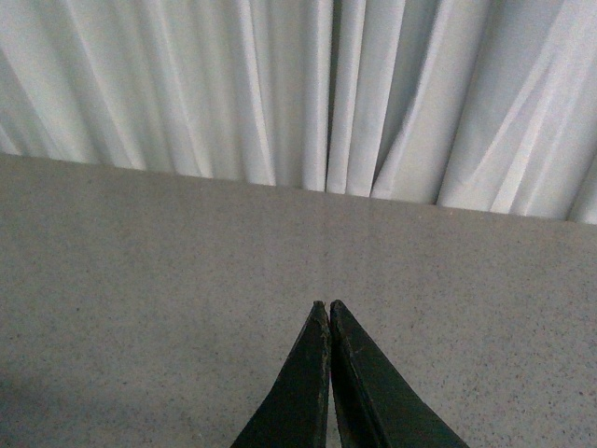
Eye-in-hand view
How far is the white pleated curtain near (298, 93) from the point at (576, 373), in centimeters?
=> Roughly 46.6 cm in a straight line.
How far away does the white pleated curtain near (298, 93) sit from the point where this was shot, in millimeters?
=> Close to 547 mm.
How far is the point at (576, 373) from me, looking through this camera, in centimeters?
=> Close to 33.2 cm.
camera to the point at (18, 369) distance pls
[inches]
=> It's 13.7 in away.
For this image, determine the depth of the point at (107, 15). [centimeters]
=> Looks like 56.7 cm.
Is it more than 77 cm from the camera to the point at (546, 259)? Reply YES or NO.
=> NO.
